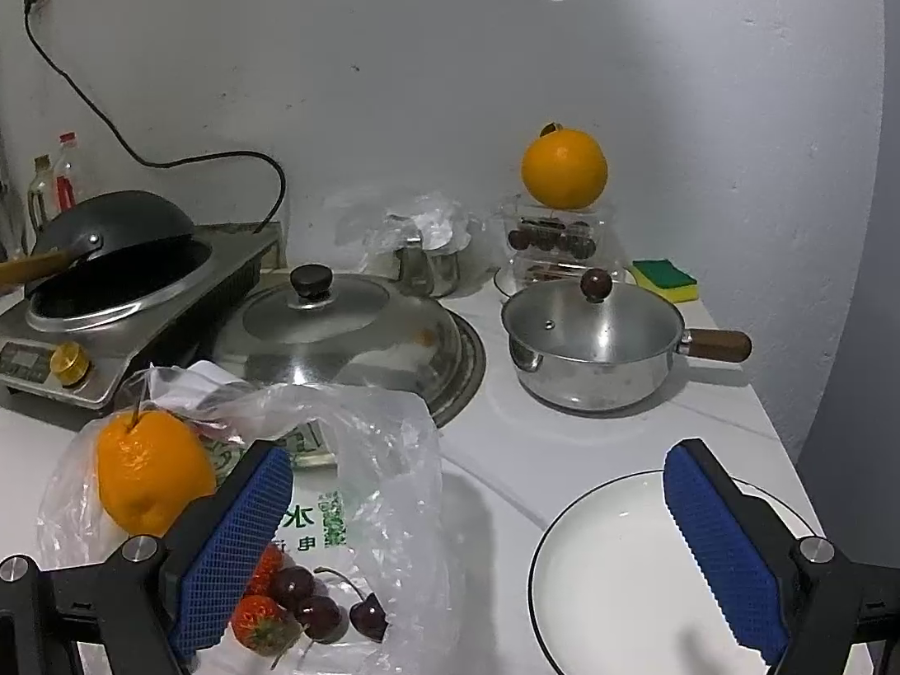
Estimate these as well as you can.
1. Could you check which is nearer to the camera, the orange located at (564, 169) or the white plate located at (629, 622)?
The white plate.
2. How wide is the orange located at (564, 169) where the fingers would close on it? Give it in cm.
9.4cm.
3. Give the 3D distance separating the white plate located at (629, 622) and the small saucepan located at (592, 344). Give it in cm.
27.8cm.
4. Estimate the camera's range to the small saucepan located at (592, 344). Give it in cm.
47.4cm.
